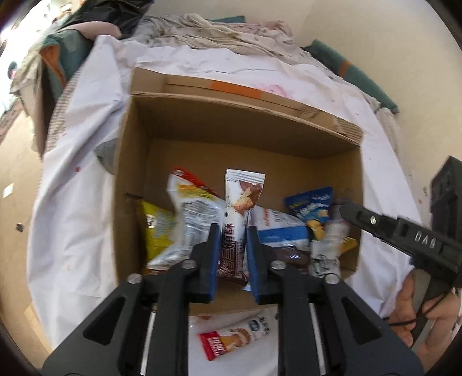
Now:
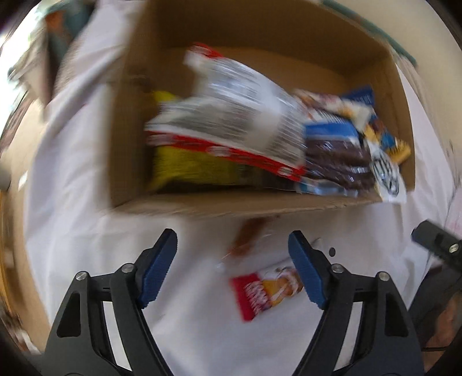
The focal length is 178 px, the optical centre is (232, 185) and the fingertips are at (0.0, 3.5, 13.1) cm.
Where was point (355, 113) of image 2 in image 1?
[309, 215]
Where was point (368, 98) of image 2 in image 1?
[326, 197]
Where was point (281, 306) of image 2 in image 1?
[234, 352]
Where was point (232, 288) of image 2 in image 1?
[199, 340]
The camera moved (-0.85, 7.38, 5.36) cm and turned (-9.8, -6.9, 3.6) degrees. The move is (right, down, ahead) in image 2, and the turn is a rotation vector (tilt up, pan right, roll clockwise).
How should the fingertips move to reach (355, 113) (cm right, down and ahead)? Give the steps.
In image 1: (309, 215)
Lens distortion: too large to triangulate
Estimated depth ≈ 14.5 cm
Right of the camera ≈ 13.2 cm
Down from the camera ≈ -7.7 cm
From the fingertips = (right, down, depth) − fingertips = (13.2, -7.7, 14.5) − (0.0, 3.5, 13.1) = (13.2, -11.2, 1.4) cm
Would closing now pinch that exact spot? no
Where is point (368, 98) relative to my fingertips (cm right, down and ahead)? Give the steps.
In image 1: (326, 197)
Lens distortion: too large to triangulate
Estimated depth ≈ 14.7 cm
Right of the camera ≈ 16.3 cm
Down from the camera ≈ -10.4 cm
From the fingertips = (right, down, depth) − fingertips = (16.3, -10.4, 14.7) − (0.0, 3.5, 13.1) = (16.3, -13.9, 1.6) cm
Would closing now pinch that exact spot? no
